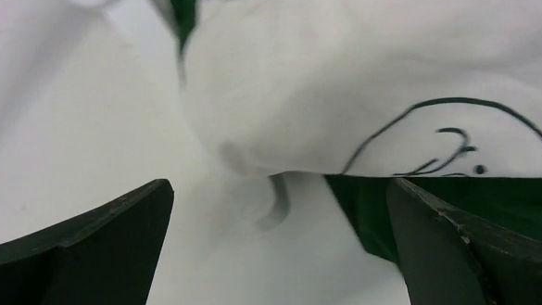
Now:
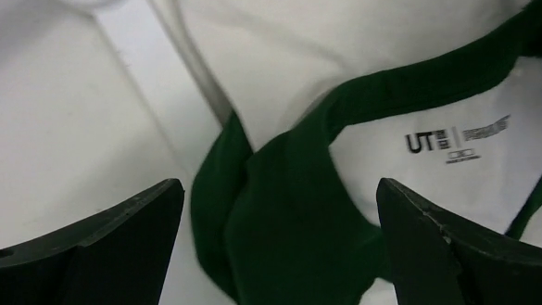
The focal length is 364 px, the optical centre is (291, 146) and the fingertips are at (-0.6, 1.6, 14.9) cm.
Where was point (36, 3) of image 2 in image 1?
[60, 13]
